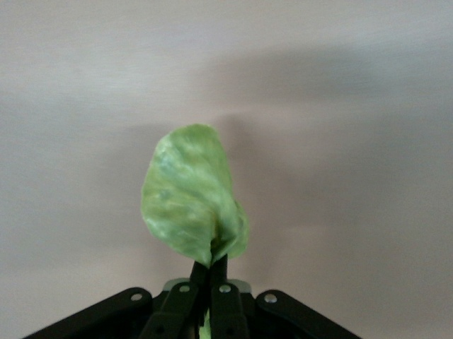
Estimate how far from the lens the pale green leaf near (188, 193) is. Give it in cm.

The distance from the camera to the pale green leaf near (188, 193) is 14.5 centimeters.

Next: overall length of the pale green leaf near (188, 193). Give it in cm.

Along its longest axis, the pale green leaf near (188, 193) measures 7.3 centimeters.

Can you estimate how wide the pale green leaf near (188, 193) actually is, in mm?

The physical width of the pale green leaf near (188, 193) comes out to 51 millimeters.

